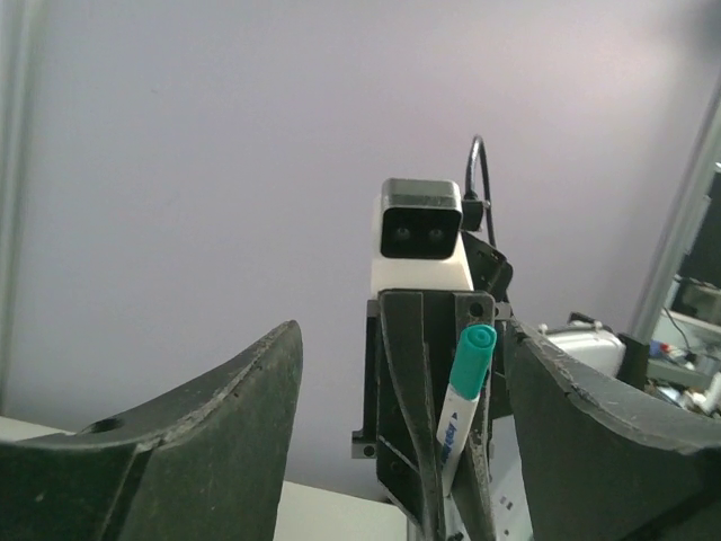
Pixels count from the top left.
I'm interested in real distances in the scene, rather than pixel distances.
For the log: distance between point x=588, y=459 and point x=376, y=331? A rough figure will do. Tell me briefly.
I'd say 18 centimeters.
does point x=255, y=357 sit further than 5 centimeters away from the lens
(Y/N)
Y
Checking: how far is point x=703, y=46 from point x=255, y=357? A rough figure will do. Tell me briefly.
approx 86 centimeters
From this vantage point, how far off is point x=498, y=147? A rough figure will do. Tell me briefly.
Somewhere near 73 centimeters.
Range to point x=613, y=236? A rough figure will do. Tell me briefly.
Maybe 75 centimeters.
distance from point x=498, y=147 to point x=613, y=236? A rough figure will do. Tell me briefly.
Approximately 24 centimeters.
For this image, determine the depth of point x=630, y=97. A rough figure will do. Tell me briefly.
It's roughly 70 centimeters from the lens.
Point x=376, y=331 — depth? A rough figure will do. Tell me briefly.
Looks like 26 centimeters.
